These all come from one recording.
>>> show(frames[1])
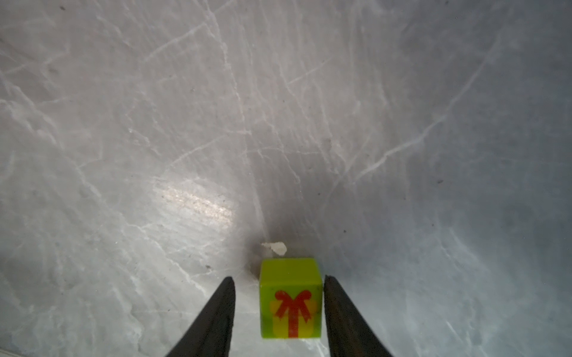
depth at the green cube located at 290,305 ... 9.2 cm.
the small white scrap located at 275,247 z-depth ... 10.8 cm.
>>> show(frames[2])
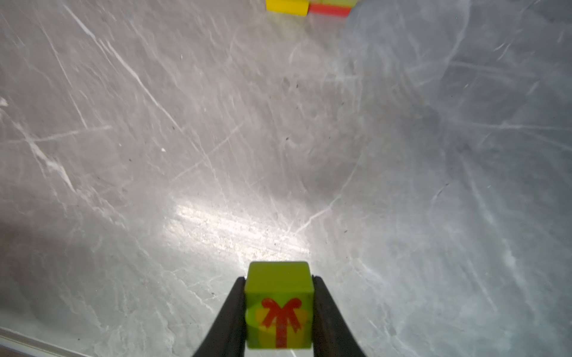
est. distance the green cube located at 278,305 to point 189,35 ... 18.0 cm.
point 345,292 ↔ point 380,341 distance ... 5.5 cm.
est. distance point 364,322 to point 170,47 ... 26.9 cm.
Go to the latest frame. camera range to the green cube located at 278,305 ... 8.0 cm.
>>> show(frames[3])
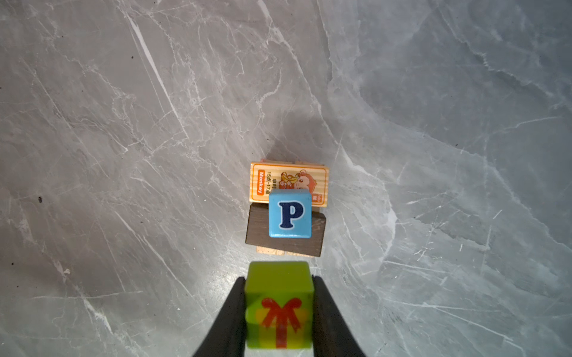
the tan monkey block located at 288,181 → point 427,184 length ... 15.4 cm.
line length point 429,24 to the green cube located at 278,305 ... 26.4 cm.
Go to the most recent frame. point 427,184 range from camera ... 20.6 cm.
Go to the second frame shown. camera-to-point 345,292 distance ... 17.5 cm.
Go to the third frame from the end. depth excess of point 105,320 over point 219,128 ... 2.1 cm.
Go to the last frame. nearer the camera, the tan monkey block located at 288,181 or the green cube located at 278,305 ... The green cube.
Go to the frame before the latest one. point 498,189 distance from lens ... 16.1 cm.
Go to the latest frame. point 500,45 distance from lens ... 19.4 cm.
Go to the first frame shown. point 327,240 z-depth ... 10.7 cm.
